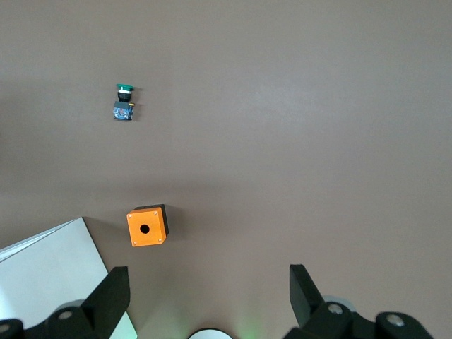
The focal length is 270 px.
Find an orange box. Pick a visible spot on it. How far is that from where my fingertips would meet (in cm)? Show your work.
Where the fingertips would meet: at (209, 270), depth ≈ 16.4 cm
Orange box: at (148, 224), depth ≈ 61.0 cm
Forward = object depth − fingertip depth = 61.0 − 16.4 = 44.6 cm
Right of the fingertips ≈ -16.6 cm
Down from the fingertips ≈ 6.0 cm
Straight-line distance = √(forward² + right² + down²) = √(44.6² + (-16.6)² + 6.0²) = 48.0 cm
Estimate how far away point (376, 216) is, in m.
0.659
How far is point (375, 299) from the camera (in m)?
0.690
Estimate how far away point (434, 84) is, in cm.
61.1
